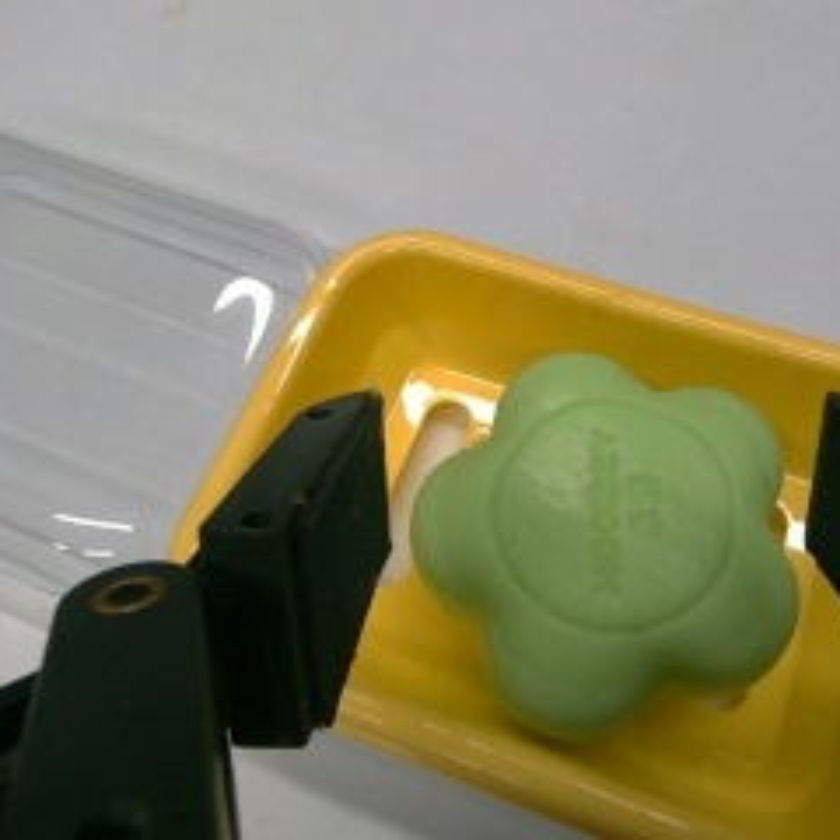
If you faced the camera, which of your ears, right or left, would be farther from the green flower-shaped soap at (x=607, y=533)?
right

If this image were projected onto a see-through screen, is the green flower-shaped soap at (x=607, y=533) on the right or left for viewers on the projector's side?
right

